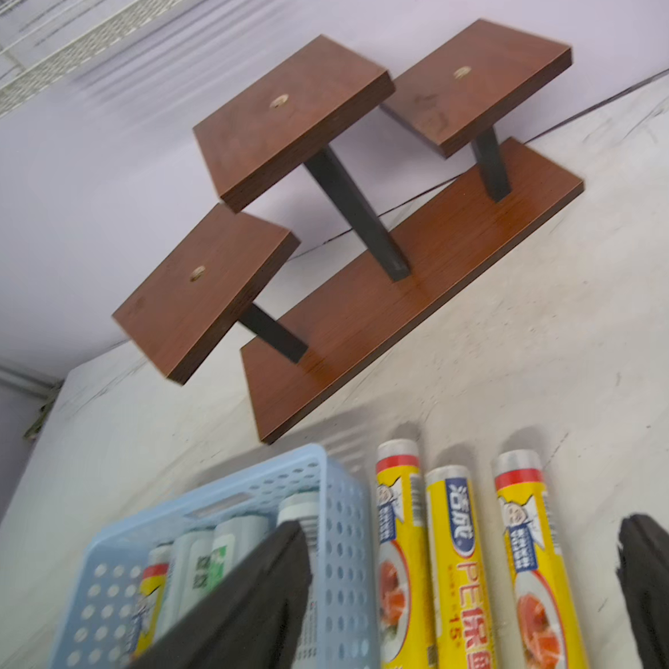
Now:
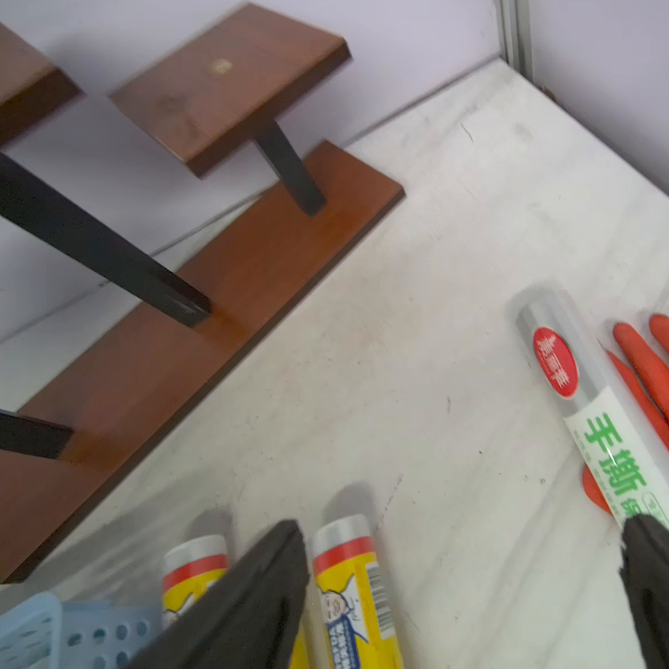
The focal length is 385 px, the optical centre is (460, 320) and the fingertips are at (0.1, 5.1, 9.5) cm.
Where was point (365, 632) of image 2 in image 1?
[542, 542]
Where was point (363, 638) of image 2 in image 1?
[540, 546]
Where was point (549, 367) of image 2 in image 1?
out of view
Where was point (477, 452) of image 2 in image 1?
[646, 426]
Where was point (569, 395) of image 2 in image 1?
out of view
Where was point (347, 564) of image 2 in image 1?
[526, 486]
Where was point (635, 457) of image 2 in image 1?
out of view
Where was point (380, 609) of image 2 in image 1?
[552, 530]
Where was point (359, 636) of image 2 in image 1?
[537, 543]
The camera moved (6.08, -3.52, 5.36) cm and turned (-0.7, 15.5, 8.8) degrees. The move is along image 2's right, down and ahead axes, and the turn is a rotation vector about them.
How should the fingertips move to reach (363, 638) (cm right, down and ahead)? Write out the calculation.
Match in image 1: (540, 546)
Lens distortion: small
Corrected for the turn = (540, 546) rotated by (0.7, -15.5, -8.8) degrees = (467, 527)
Parallax in y = 527 - 638 = -111 px
Pixels from centre = 527 - 320 = 207 px
Depth = (focal length * move down - pixels from centre * move ahead) / parallax = (385 * (-3.52) - 207 * 5.36) / (-111) = (-1355.2 - 1109.52) / (-111) = -2464.72 / (-111) = 22.2 cm
Right of the camera: about -5.6 cm
Down from the camera: about 17.1 cm
From the fingertips = (right, down, depth) - fingertips = (-5.6, 17.1, 22.2) - (0.1, 5.1, 9.5) = (-5.7, 12.0, 12.7) cm
Between the fingers? no
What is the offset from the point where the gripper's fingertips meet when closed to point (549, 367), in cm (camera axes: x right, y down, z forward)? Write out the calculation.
Match in image 1: out of view, so can't triangulate
Estimated depth: about 27.2 cm
Right of the camera: about 6.3 cm
Down from the camera: about 3.1 cm
From the fingertips = (right, down, depth) - fingertips = (6.3, 3.1, 27.2) - (0.1, 5.1, 9.5) = (6.2, -2.0, 17.7) cm
Between the fingers? no
